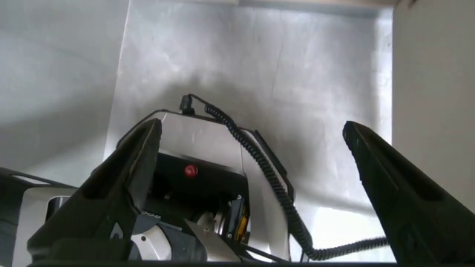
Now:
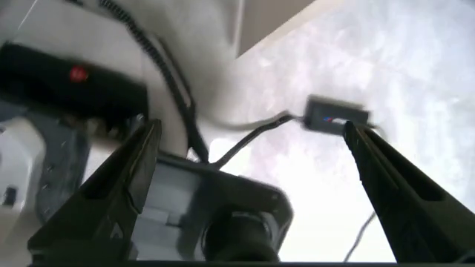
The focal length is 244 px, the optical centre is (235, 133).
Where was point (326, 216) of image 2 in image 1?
out of view
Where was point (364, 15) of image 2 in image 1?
out of view
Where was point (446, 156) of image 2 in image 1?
out of view
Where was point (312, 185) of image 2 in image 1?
out of view
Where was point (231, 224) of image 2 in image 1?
out of view
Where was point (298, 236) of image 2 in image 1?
out of view
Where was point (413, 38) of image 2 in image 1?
out of view
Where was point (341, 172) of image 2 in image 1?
out of view
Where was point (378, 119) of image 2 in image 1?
out of view
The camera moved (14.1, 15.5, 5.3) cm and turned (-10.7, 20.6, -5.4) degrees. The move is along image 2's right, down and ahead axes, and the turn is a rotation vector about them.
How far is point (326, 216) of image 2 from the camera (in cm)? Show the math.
In image 1: out of view, so can't triangulate
Estimated depth ≈ 94.2 cm
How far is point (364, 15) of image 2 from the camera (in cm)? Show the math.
In image 1: out of view, so can't triangulate
Estimated depth ≈ 76.5 cm
